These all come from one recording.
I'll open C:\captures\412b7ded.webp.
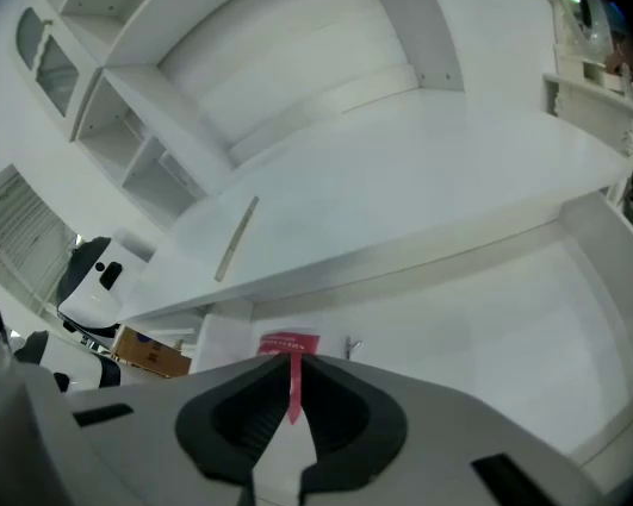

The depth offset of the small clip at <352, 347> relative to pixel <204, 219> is -16.0 centimeters.
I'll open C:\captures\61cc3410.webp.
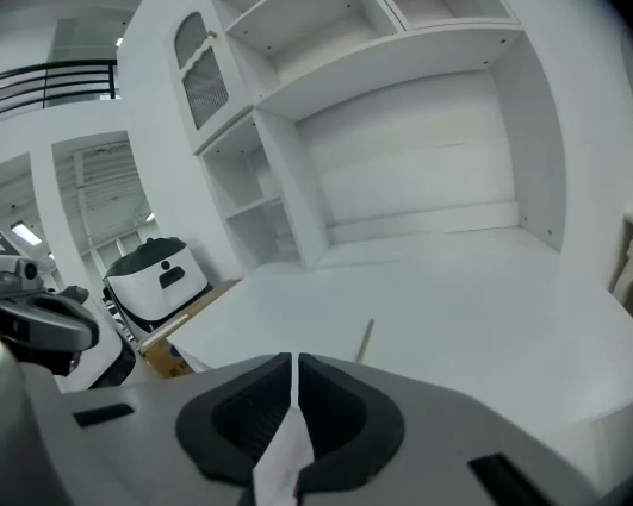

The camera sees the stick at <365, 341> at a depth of 25.6 centimeters.
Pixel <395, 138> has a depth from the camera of 52.0 centimeters.
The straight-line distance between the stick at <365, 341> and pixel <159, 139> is 169.9 centimeters.
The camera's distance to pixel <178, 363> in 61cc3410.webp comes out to 55.6 centimeters.
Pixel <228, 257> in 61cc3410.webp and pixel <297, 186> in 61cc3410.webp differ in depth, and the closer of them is pixel <297, 186> in 61cc3410.webp.
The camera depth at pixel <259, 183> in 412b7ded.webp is 32.1 centimeters.
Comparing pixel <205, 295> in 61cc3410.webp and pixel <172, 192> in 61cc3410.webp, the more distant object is pixel <172, 192> in 61cc3410.webp.
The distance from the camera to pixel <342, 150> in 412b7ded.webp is 25.1 centimeters.
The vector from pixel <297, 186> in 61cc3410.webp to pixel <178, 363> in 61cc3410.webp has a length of 86.7 centimeters.
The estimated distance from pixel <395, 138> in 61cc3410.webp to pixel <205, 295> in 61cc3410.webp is 114.0 centimeters.
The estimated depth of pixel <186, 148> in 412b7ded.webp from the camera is 39.3 centimeters.
